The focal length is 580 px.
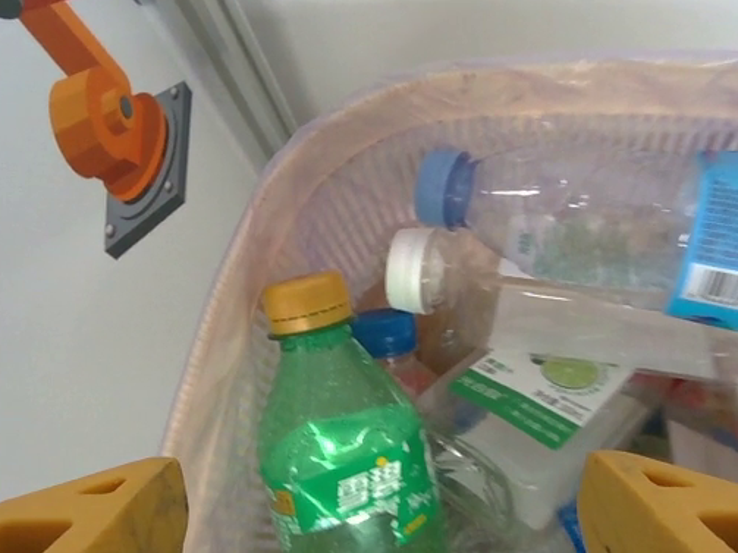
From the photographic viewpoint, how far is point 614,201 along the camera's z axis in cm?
20.0

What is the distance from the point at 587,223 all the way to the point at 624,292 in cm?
2.8

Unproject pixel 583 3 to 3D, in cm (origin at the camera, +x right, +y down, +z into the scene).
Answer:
(13.6, -17.4, 36.2)

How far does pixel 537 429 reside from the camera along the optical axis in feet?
0.709

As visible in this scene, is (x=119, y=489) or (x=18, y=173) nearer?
(x=119, y=489)

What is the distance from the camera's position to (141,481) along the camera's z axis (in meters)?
0.081

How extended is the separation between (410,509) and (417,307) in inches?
3.86

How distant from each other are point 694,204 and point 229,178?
1.101 ft

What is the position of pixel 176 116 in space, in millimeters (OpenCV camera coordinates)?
(-123, -103, 369)

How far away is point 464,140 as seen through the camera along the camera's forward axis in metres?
0.231

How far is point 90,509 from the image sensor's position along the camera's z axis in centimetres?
7.4

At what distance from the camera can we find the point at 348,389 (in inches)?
7.89

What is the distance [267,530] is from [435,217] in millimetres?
135

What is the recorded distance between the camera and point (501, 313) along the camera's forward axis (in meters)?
0.249

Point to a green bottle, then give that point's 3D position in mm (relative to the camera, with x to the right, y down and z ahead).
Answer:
(348, 481), at (-7, 67, 188)

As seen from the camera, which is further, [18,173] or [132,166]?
[132,166]

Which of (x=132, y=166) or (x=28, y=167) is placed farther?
(x=132, y=166)

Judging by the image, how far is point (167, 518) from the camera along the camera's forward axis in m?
0.088
